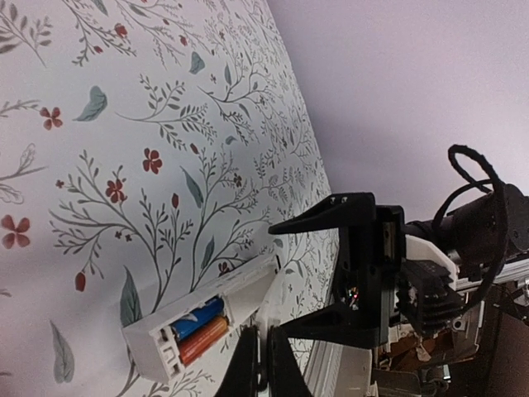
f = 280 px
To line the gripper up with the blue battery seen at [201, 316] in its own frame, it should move 3.2 centimetres to the left and 2.9 centimetres down.
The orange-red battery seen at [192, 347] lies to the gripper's left.
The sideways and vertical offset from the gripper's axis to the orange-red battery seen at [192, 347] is 3.5 centimetres to the left and 3.4 centimetres down.
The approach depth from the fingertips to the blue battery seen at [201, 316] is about 3.5 centimetres.
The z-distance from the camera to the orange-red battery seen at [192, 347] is 12.3 centimetres.
